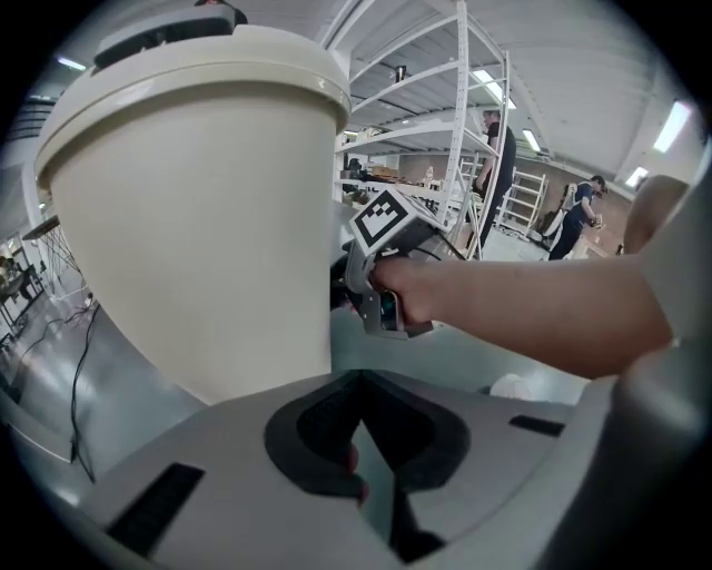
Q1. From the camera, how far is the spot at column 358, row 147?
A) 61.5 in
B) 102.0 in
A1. A) 61.5 in

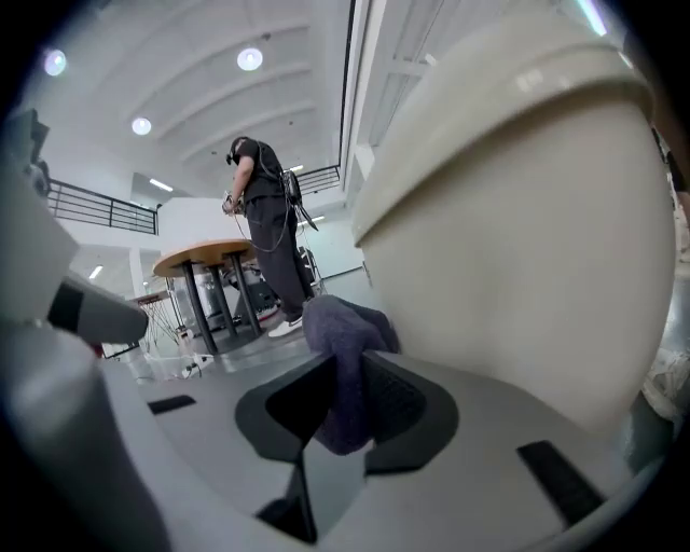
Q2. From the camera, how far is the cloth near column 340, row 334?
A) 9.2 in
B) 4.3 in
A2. B) 4.3 in

